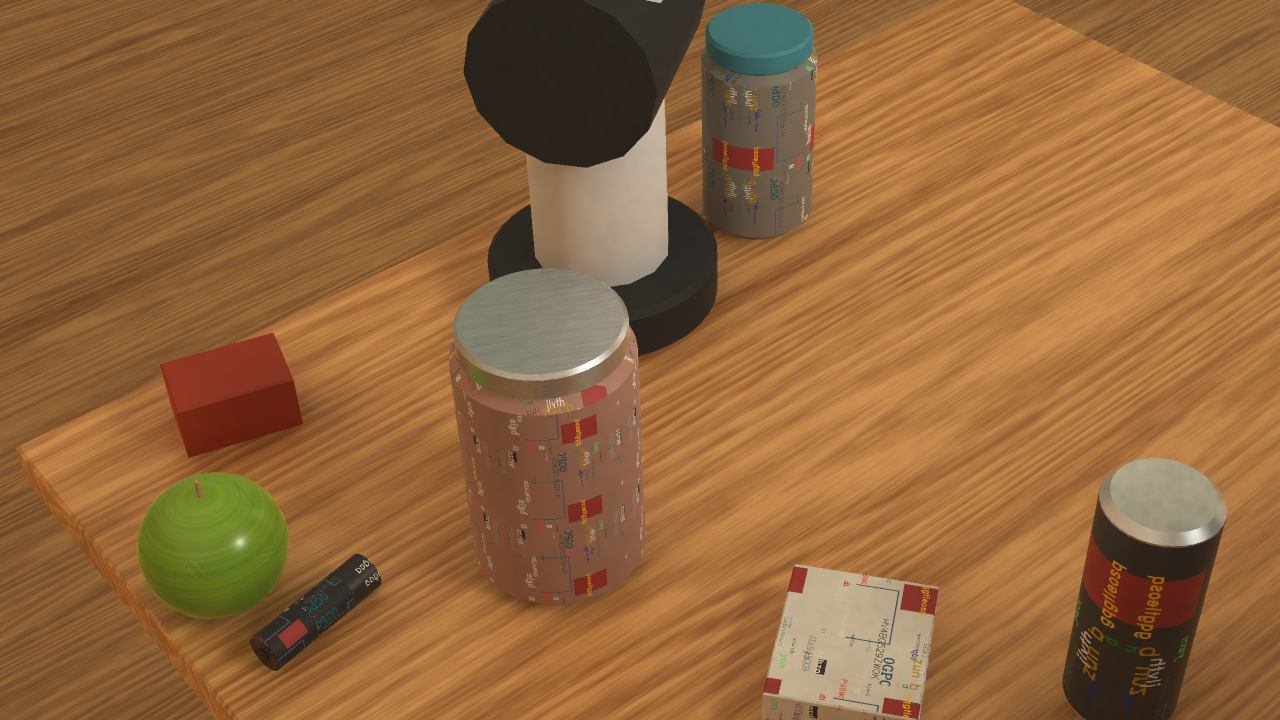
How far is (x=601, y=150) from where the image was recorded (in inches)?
36.77

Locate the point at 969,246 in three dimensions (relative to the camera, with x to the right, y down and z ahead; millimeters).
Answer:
(209, -72, 1098)

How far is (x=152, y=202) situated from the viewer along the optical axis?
247.0 cm

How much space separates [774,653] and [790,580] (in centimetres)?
4.8

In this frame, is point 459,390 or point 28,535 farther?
point 28,535

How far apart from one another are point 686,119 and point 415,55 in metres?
0.48

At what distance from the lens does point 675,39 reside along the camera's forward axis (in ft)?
3.05

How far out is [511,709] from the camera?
82.9 centimetres

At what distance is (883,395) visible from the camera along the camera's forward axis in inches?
39.08

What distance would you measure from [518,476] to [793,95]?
34.4cm

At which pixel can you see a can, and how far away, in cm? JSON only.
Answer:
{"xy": [1142, 590], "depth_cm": 74.0}

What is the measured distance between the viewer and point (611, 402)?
2.633 ft

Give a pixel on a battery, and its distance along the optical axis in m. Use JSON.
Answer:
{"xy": [315, 612], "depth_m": 0.855}

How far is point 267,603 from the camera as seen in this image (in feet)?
2.91

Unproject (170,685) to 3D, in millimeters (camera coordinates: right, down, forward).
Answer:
(-487, 338, 1797)

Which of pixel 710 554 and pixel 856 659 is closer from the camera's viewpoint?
pixel 856 659

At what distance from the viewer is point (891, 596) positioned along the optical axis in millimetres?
840

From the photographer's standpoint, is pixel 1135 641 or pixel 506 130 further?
pixel 506 130

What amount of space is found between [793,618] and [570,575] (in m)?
0.11
